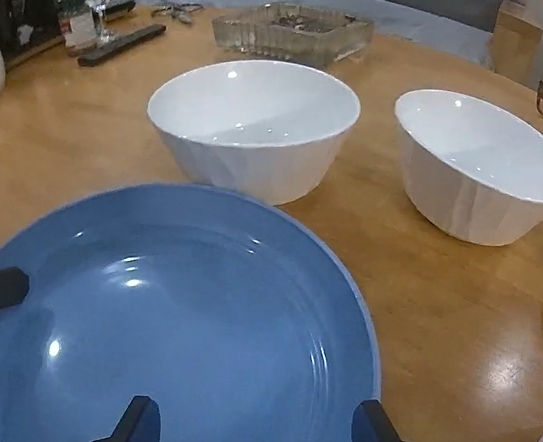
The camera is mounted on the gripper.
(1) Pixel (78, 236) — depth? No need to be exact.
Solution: 19cm
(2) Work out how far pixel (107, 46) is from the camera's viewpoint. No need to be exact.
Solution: 47cm
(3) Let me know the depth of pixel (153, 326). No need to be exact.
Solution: 17cm
